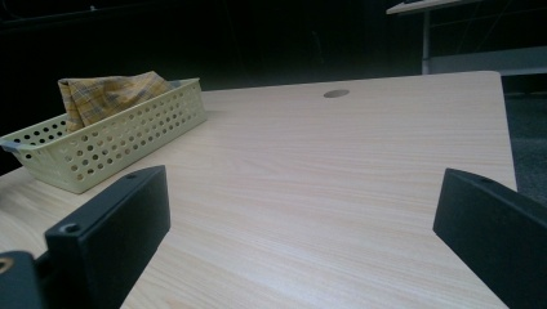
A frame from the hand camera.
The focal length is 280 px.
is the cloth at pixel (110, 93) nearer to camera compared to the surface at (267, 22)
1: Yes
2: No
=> 1
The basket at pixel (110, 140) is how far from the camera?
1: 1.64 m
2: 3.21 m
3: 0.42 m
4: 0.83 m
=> 3
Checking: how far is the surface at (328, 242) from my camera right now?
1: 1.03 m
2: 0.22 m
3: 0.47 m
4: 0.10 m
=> 2
